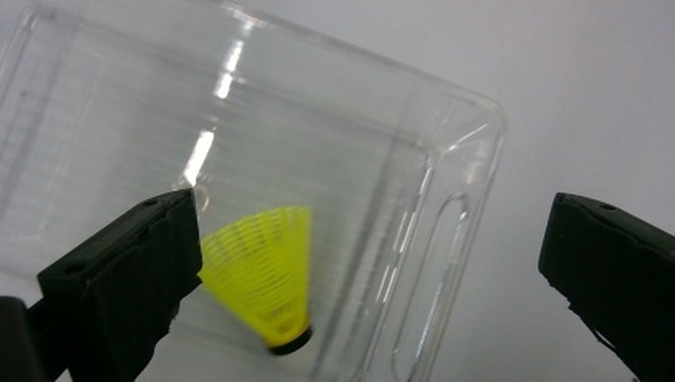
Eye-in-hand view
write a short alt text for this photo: a yellow shuttlecock lies in a clear plastic container between two black gripper fingers.
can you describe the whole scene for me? a clear plastic bin sits at an angle on a plain pale grey surface, with a bright yellow shuttlecock inside it. black gripper fingers poke in from the left and right edges, and light glints off the plastic.
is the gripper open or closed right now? open, fingers wide apart
How much is the distance from the yellow shuttlecock near (263, 279) to point (7, 236)? About 15.1 centimetres
